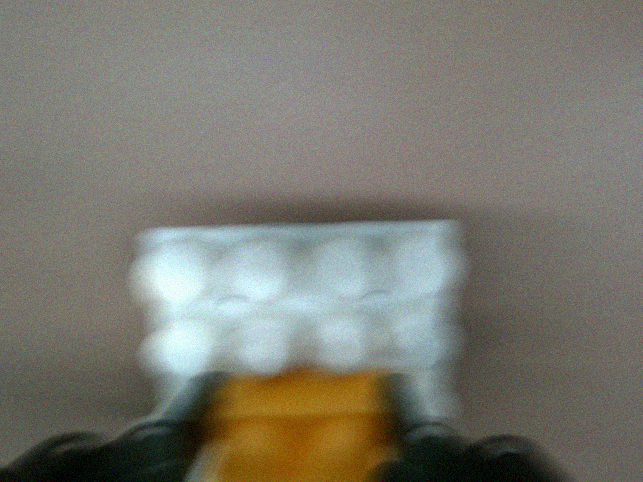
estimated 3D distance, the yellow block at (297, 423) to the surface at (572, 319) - 142 millimeters
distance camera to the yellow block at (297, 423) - 134 millimeters
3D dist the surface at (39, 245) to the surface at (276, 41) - 132 millimeters
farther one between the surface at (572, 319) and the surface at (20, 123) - the surface at (572, 319)
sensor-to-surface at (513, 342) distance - 189 millimeters
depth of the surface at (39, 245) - 166 millimeters
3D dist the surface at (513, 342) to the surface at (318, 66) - 156 millimeters
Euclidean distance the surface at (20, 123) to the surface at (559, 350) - 261 millimeters
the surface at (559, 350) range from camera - 191 millimeters
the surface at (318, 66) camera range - 157 millimeters
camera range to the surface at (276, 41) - 154 millimeters
